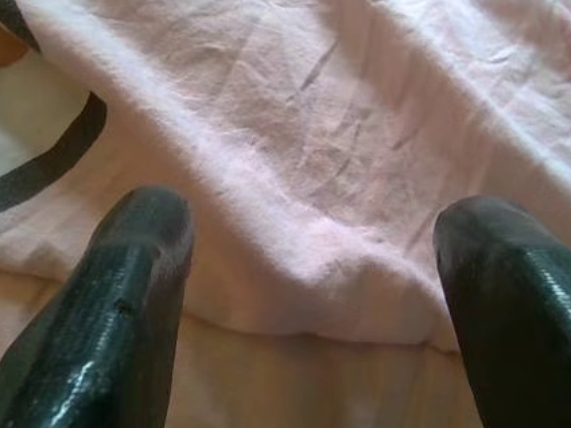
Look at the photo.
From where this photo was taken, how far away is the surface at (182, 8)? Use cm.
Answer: 18.2 cm
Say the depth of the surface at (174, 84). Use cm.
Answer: 17.1 cm
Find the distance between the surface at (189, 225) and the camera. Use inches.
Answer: 4.0 in
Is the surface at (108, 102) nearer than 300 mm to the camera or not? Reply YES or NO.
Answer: YES
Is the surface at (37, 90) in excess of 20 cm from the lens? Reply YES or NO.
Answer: NO
